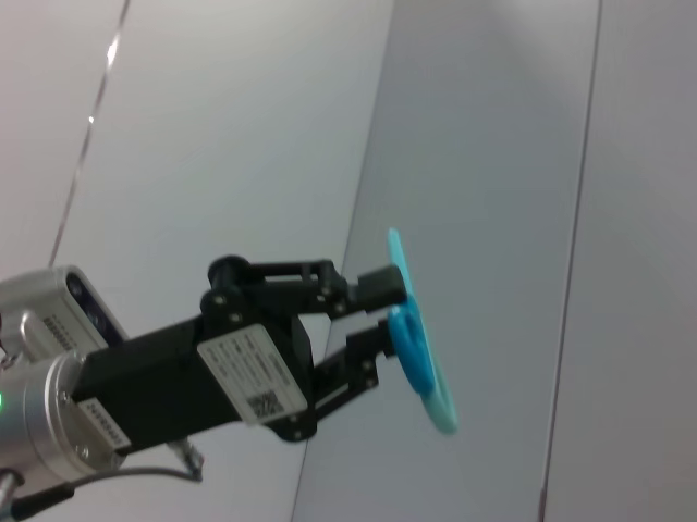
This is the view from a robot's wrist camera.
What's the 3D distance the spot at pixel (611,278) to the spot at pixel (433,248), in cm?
24.7 centimeters

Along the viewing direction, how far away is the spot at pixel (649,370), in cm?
51.7 centimeters

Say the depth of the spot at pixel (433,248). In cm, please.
77.6 centimeters

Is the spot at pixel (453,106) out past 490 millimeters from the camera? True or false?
true

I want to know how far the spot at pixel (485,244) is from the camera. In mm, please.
707 millimeters

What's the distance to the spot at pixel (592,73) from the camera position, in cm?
64.5 centimeters

